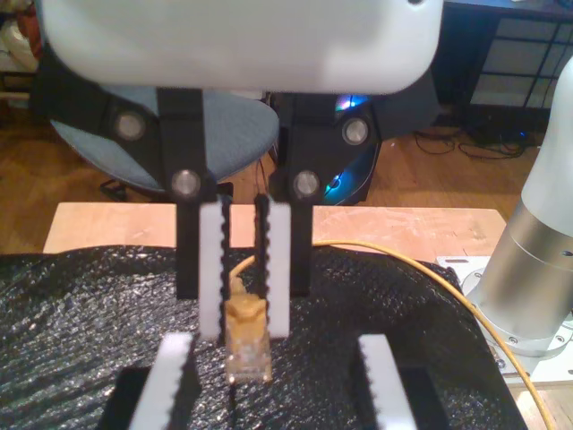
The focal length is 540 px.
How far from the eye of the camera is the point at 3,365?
0.403m

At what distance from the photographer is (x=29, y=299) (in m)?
0.444

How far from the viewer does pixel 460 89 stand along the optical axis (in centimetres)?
203.9

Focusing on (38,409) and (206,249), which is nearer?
(206,249)

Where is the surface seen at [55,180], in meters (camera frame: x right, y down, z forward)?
(-0.715, -0.119, 1.692)

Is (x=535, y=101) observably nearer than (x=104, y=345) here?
No

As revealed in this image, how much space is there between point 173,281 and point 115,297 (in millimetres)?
49

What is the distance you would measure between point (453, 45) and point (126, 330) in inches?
70.06

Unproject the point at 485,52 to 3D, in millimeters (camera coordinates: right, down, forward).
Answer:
(688, -579, 1913)

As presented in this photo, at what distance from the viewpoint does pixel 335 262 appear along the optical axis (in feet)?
1.686

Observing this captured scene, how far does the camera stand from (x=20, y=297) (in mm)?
445

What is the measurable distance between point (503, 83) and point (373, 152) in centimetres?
75.7

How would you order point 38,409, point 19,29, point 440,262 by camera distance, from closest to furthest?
1. point 38,409
2. point 440,262
3. point 19,29

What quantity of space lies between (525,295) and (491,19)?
5.210ft

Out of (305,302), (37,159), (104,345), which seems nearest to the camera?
(104,345)

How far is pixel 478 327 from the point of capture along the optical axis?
0.490m

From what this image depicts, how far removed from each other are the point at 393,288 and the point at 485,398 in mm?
118

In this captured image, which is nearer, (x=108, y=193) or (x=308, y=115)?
(x=308, y=115)

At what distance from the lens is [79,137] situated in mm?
1159

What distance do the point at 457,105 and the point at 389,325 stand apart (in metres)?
1.786

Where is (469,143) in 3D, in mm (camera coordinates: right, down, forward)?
(700, -290, 2112)

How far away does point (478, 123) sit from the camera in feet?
7.033

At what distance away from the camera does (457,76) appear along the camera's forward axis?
2006mm
